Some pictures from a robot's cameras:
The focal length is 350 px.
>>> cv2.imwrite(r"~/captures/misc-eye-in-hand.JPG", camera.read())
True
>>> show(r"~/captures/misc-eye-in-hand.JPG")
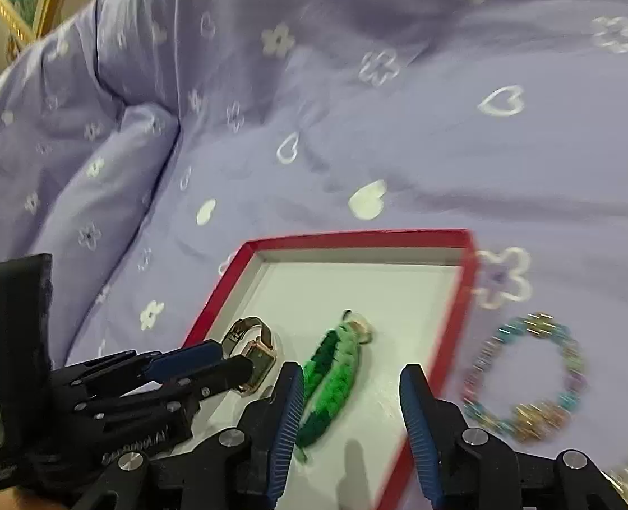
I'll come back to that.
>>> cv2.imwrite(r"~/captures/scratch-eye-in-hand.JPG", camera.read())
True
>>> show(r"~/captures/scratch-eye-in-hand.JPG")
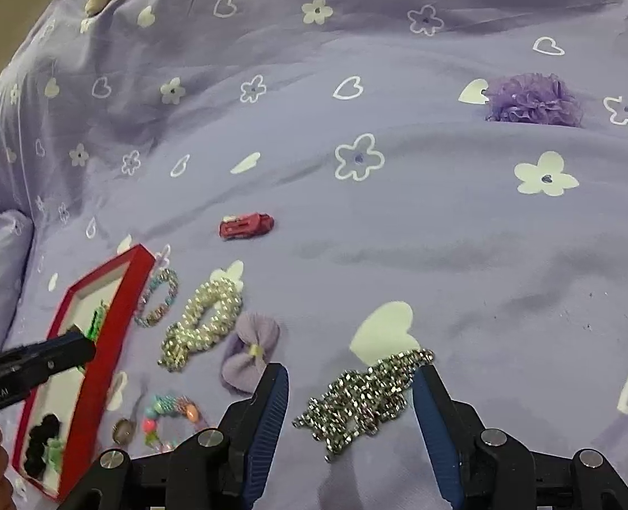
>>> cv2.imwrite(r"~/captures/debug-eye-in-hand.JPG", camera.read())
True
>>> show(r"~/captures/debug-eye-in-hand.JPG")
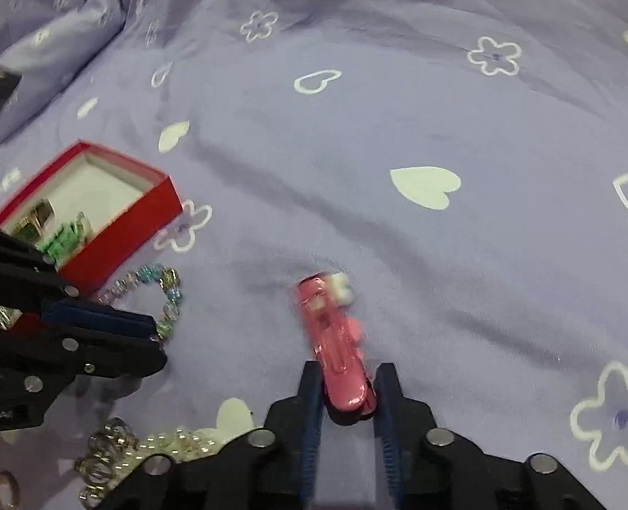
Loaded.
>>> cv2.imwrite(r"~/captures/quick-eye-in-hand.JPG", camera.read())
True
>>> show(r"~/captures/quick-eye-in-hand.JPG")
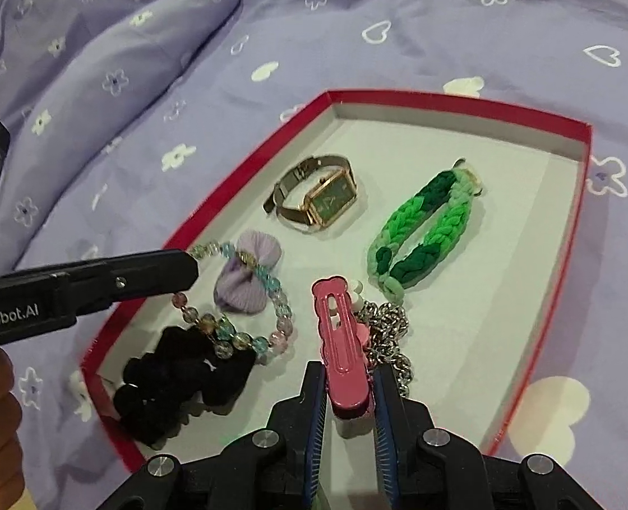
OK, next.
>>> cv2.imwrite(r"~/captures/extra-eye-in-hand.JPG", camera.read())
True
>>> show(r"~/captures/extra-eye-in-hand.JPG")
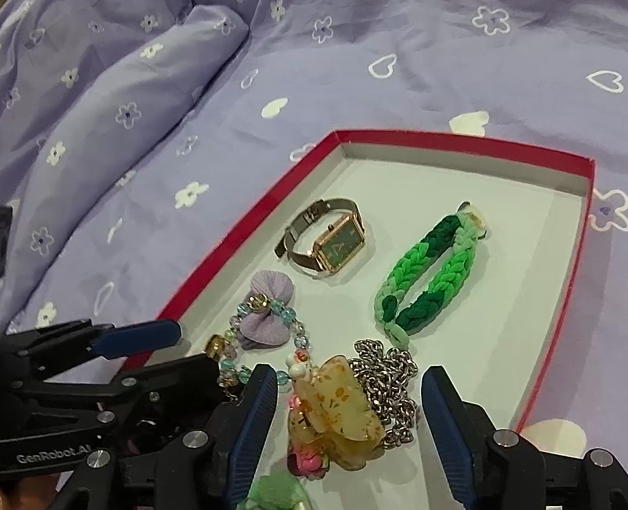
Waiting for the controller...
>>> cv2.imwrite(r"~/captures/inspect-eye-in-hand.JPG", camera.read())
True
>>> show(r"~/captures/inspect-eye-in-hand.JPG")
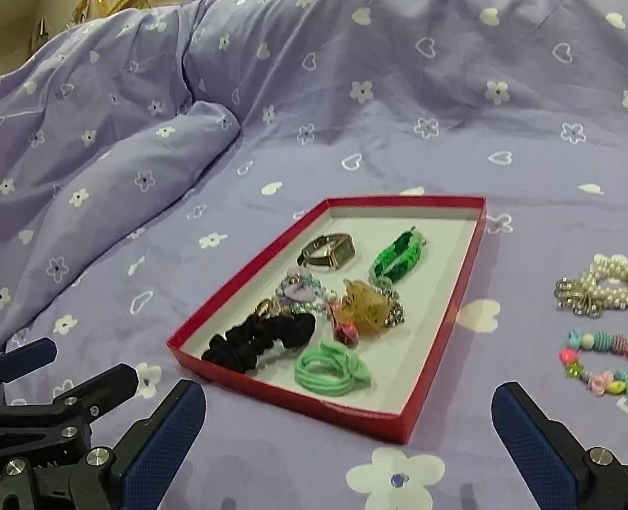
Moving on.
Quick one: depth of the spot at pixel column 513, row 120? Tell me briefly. 0.458 metres from the camera.
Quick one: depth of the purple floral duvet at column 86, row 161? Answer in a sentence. The camera is 0.676 metres from the purple floral duvet at column 86, row 161.
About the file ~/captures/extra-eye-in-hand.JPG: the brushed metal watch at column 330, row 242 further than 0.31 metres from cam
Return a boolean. False
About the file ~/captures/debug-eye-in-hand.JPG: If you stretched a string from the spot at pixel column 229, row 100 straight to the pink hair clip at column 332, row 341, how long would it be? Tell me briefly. About 0.247 metres.
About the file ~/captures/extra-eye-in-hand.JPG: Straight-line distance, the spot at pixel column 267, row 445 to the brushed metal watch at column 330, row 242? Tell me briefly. Best guess: 0.121 metres.
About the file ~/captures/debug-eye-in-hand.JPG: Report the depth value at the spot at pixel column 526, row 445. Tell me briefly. About 0.088 metres.
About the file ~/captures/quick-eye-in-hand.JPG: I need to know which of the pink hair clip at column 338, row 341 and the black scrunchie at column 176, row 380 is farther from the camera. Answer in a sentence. It's the black scrunchie.
